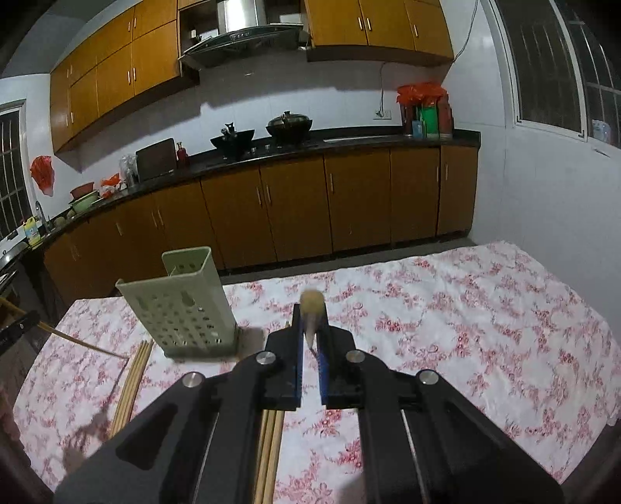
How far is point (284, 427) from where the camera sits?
20.5cm

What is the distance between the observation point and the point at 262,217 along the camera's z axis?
1471mm

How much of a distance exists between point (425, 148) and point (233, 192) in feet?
4.134

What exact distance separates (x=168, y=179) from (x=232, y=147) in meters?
0.494

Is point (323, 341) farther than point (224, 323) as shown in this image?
No

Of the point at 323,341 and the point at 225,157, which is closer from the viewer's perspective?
the point at 323,341

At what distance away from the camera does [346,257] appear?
168.0cm

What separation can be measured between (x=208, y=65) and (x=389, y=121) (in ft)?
5.155

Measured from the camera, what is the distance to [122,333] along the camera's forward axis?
340 mm

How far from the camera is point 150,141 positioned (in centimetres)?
160.7

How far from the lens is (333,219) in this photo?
4.973 ft

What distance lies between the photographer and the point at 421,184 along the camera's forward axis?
4.704 feet

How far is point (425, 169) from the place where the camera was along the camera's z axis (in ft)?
4.540

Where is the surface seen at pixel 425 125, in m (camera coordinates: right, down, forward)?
(0.929, -1.014, 1.538)

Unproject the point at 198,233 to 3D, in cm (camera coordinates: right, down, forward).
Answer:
(-74.4, -12.9, 147.9)

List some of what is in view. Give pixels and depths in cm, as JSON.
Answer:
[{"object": "table", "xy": [466, 330], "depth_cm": 27.7}]

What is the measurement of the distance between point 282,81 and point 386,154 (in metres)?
1.032

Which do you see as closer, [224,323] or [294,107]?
[224,323]
